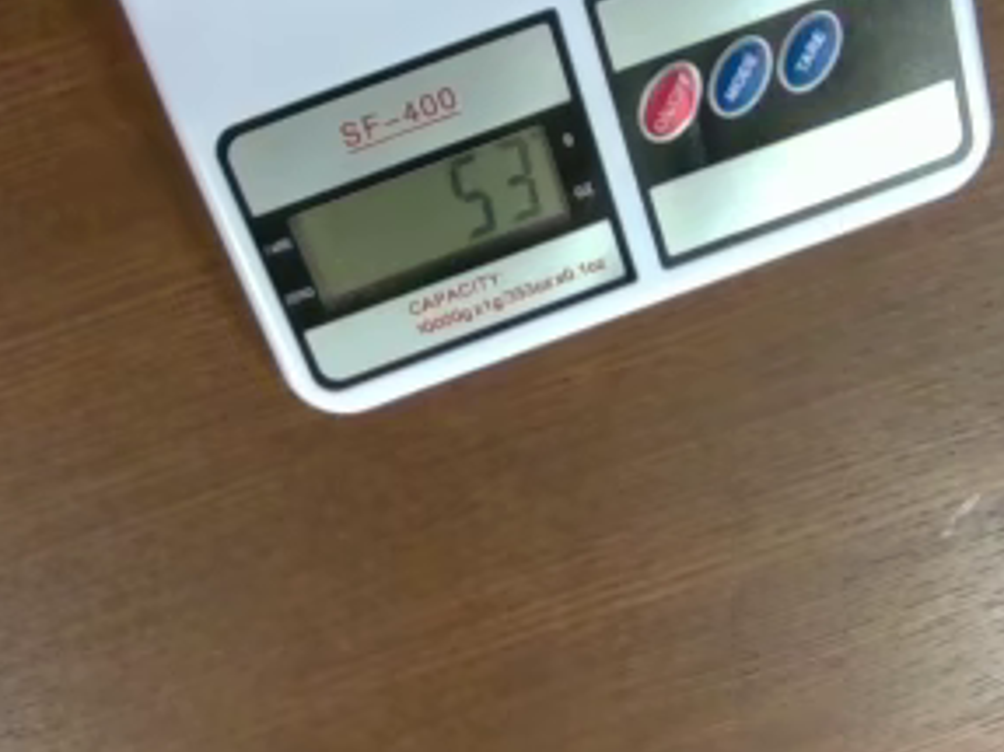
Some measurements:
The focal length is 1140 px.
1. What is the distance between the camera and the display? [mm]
221 millimetres
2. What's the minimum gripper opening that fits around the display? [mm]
18 millimetres
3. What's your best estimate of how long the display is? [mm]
52 millimetres
